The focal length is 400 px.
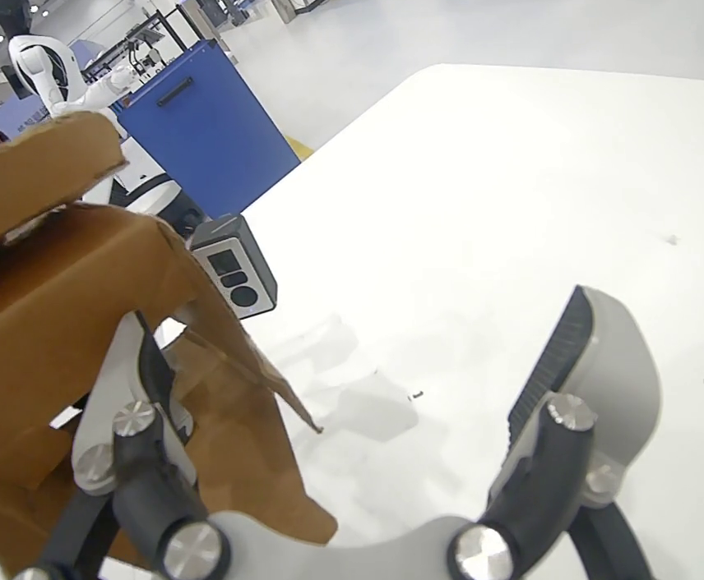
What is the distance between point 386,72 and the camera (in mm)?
2681

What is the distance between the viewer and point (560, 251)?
31.6cm

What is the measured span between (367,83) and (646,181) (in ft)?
9.05

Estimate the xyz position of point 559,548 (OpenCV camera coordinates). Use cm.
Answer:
(10.7, 13.2, 20.2)

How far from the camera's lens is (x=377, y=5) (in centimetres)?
393.4

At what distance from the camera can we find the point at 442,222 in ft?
1.31

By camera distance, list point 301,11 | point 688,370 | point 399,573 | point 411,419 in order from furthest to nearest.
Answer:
1. point 301,11
2. point 411,419
3. point 688,370
4. point 399,573

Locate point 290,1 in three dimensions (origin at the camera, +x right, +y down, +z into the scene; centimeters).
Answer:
(-77.9, -386.1, 507.4)

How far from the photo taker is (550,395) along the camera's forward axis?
7.8 cm

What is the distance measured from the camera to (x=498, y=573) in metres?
0.06

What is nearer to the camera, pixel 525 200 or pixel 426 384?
pixel 426 384

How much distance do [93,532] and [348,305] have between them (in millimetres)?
322

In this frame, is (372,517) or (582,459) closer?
(582,459)

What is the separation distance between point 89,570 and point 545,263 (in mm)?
329

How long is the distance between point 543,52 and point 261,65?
3626mm

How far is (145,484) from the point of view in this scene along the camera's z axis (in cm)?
6.9

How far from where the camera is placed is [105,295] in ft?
0.40

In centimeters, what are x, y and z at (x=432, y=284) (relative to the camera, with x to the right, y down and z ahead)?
(7.4, -0.6, 35.5)

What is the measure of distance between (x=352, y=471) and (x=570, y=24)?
2.42 metres

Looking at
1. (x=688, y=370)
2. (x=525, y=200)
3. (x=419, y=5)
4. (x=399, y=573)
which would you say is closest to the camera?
(x=399, y=573)

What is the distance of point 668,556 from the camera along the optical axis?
0.595 feet

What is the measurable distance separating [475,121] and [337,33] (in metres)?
4.19

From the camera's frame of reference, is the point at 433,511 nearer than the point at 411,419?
Yes
